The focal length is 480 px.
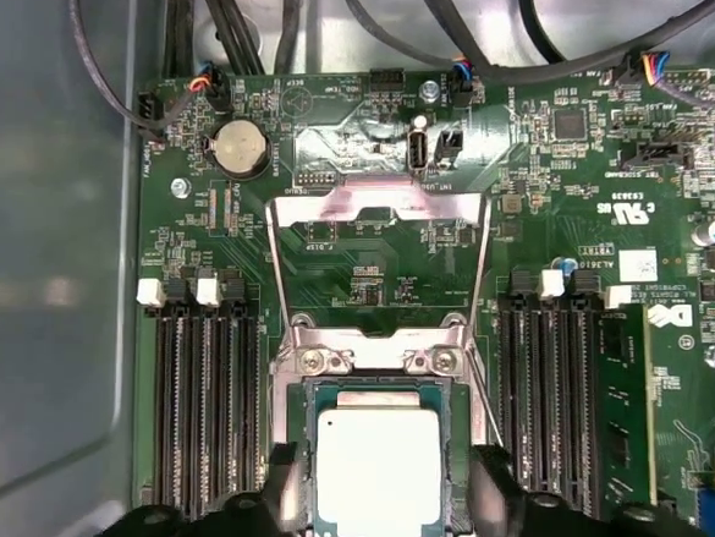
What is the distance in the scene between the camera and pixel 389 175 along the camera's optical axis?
179 millimetres

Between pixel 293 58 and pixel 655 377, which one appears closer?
pixel 655 377

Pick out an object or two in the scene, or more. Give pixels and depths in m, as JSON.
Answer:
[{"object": "cpu cover", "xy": [381, 203], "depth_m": 0.179}]

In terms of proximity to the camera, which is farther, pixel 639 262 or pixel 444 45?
pixel 444 45

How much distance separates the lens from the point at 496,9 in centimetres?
19.8

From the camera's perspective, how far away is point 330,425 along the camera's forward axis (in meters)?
0.166

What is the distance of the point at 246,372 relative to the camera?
175 millimetres

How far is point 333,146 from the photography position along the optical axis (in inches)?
7.20

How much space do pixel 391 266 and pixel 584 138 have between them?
0.281 feet

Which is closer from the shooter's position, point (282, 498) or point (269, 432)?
point (282, 498)

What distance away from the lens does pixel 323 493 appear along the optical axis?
0.165 meters

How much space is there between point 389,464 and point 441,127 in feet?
0.403

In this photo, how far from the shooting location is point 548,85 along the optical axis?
0.181 m

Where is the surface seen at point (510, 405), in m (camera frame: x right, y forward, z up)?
(0.054, 0.170, -0.048)

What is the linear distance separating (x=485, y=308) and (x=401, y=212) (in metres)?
0.047

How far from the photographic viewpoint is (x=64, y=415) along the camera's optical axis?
0.468 feet

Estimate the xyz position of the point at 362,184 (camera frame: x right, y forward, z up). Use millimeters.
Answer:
(2, 178, 31)

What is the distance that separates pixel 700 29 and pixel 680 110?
0.140 ft
